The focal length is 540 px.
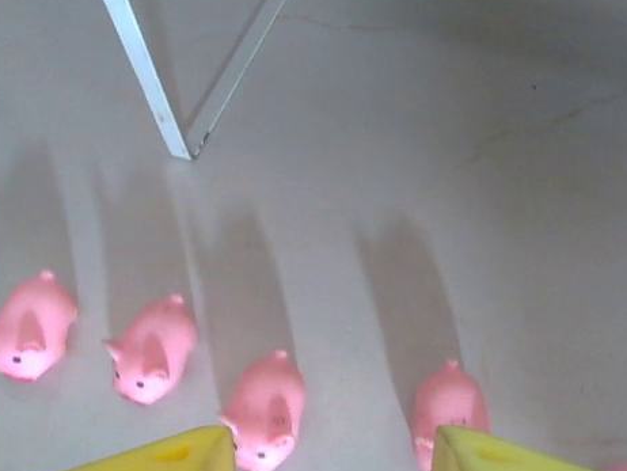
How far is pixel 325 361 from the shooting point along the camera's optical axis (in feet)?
0.80

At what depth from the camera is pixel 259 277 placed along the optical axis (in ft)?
0.87

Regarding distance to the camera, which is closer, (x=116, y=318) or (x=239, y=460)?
(x=239, y=460)

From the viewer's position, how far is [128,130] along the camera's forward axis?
0.32 meters

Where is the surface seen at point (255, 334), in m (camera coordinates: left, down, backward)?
(0.027, 0.047, -0.252)

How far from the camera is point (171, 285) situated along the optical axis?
0.27m

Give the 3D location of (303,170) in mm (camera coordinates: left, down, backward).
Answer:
(5, -35, -295)

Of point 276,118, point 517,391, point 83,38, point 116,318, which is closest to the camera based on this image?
point 517,391

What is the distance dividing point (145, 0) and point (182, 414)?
0.909 ft

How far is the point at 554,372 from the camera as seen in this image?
0.769 ft

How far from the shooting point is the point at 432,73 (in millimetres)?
322

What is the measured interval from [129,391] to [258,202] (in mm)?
115

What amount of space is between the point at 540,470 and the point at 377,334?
0.18 meters

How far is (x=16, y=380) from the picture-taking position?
9.75 inches

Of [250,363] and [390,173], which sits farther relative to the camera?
[390,173]

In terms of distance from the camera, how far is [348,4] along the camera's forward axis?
1.163ft

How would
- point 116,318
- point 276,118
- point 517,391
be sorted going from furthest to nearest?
point 276,118 > point 116,318 > point 517,391

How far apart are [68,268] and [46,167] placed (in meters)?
0.07

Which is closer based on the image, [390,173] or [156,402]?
[156,402]

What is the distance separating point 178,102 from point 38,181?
90mm

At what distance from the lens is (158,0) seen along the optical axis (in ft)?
1.20

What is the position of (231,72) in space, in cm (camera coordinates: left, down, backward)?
(5.0, -9.9, -33.0)

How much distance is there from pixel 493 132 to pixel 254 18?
0.17 metres
